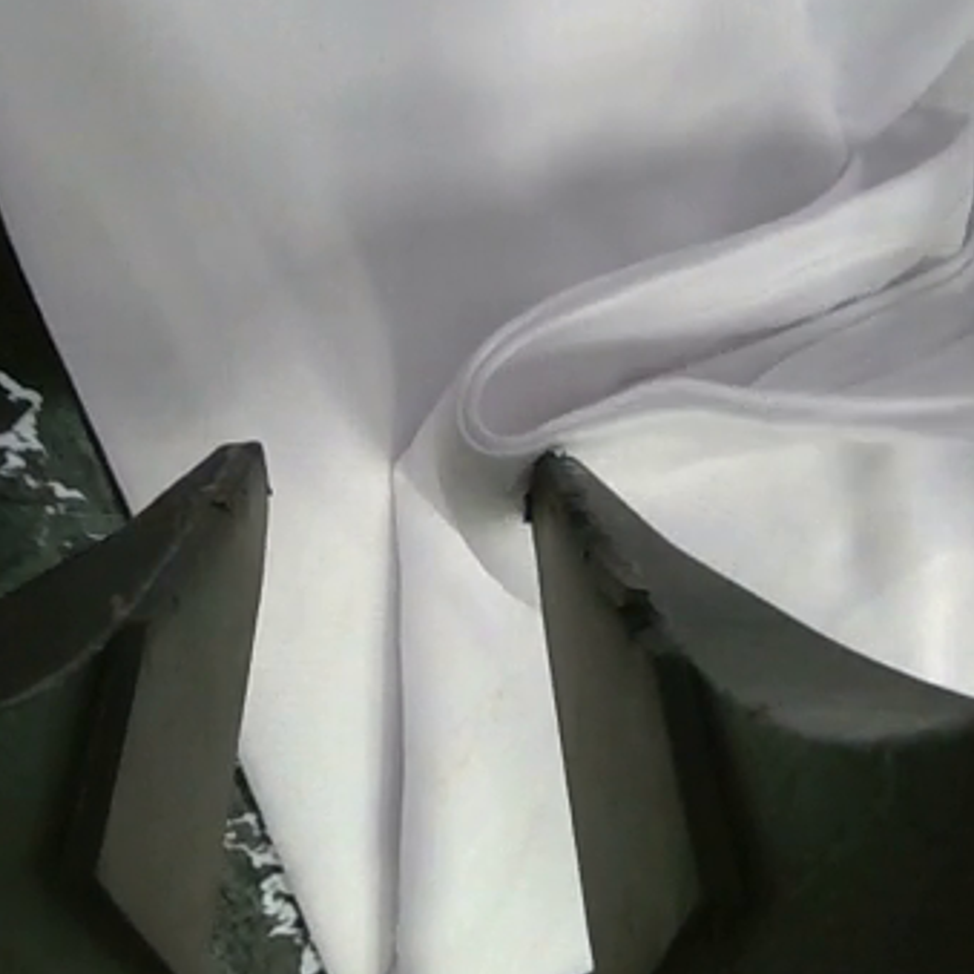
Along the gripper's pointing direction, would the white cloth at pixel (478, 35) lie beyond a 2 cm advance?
Yes.
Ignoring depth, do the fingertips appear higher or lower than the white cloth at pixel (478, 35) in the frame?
Lower.
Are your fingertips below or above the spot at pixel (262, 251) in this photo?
Below.
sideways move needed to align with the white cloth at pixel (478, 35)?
0.4 in right.
